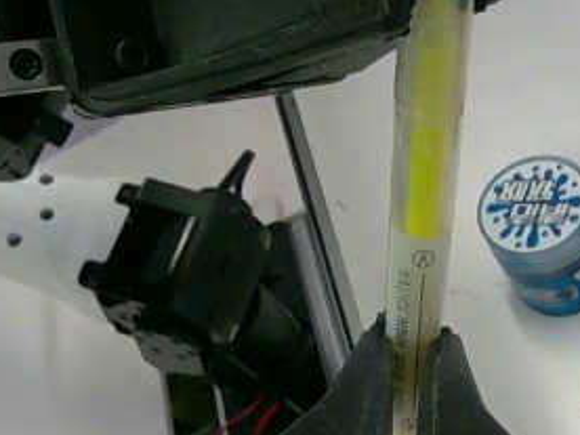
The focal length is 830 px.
Prompt: How far into the scene is the pen near column 431, row 125, counting from the camera?
Response: 11.4 centimeters

Prompt: Work out how far the tape roll near column 545, row 230 is from the camera's viewpoint.
Response: 40.6 centimeters

Prompt: How far from the camera would you say the point at column 83, row 272 is?
Response: 42.0 centimeters

Prompt: Given the point at column 185, row 26 and the point at column 465, row 154, return the one closer to the camera.
Response: the point at column 185, row 26

Prompt: Which is the far one, the point at column 473, row 427 or the point at column 511, row 206?
Response: the point at column 511, row 206

Prompt: Is the camera closer to the point at column 3, row 351 than to the point at column 129, row 51? True or false?
Response: false

